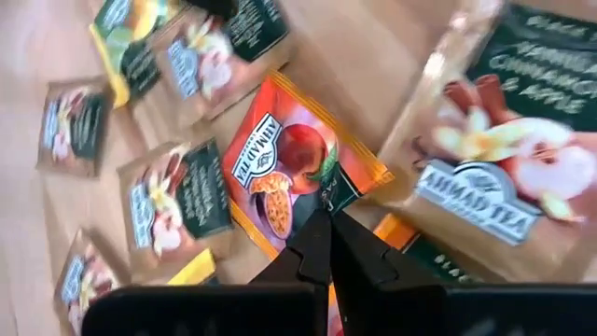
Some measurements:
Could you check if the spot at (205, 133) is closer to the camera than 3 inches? No
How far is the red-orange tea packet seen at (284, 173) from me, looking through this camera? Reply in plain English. That's 4.9 inches.
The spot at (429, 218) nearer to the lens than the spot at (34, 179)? Yes
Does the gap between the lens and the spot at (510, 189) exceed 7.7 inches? No
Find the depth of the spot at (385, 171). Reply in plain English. Maybe 4.1 inches.
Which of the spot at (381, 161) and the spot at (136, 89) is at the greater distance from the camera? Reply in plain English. The spot at (136, 89) is further.
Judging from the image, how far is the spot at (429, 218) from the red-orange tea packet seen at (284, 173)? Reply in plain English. They're about 2.2 inches apart.
